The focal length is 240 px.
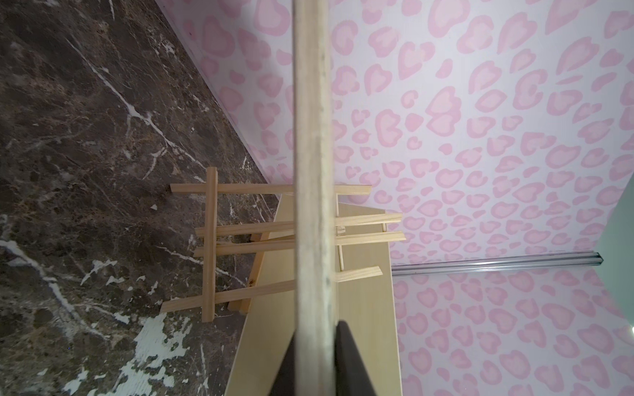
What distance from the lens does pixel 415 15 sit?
17.85 inches

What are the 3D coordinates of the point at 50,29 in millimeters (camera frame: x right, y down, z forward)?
(-326, -194, 301)

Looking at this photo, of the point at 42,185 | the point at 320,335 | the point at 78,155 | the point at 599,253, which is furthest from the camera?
the point at 599,253

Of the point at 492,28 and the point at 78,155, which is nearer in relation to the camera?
the point at 78,155

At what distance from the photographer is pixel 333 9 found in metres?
0.462

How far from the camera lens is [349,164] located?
70.4cm

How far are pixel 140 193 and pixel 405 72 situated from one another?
545 millimetres

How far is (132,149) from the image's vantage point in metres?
0.374

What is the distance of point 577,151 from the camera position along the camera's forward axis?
0.593 metres

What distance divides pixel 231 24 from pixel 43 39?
0.298 meters

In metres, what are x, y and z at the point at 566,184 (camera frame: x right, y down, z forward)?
(0.687, -0.036, 0.658)

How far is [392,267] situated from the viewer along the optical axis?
1014 millimetres

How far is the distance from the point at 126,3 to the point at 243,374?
0.603 m

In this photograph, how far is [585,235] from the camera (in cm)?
77.0

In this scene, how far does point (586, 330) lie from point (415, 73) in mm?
878

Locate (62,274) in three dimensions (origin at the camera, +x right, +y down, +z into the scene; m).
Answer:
(-0.290, 0.081, 0.282)

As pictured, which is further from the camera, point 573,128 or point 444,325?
point 444,325

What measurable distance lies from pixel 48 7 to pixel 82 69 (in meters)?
0.068

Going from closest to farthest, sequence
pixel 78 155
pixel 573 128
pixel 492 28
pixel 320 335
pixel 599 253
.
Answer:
1. pixel 320 335
2. pixel 78 155
3. pixel 492 28
4. pixel 573 128
5. pixel 599 253

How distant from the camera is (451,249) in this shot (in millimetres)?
899

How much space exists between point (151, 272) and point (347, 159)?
1.666ft

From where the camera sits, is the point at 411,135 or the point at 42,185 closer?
the point at 42,185

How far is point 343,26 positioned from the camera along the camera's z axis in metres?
0.477
